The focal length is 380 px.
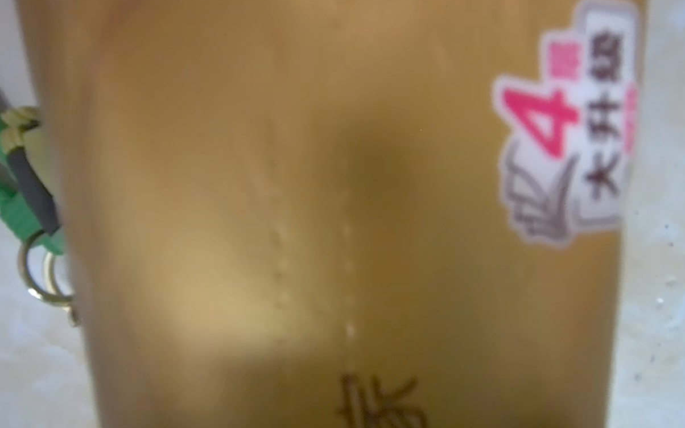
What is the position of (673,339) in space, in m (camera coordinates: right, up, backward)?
(0.108, -0.038, -0.121)

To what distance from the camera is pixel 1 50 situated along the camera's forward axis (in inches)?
4.71

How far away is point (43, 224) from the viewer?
4.41 inches

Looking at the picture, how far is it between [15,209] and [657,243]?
0.197 meters

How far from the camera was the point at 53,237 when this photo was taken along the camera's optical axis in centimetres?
11.3

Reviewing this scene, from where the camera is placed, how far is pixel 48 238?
4.49 inches

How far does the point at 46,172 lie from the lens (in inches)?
4.15

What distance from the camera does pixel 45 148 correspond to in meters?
0.104

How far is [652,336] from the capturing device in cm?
12.1

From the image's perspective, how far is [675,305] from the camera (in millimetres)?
119

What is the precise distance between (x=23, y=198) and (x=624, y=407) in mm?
200

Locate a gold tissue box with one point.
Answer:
(342, 161)

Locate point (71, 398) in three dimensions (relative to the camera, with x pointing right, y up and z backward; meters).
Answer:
(-0.095, -0.061, -0.142)

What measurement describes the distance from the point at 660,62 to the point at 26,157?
7.00 inches
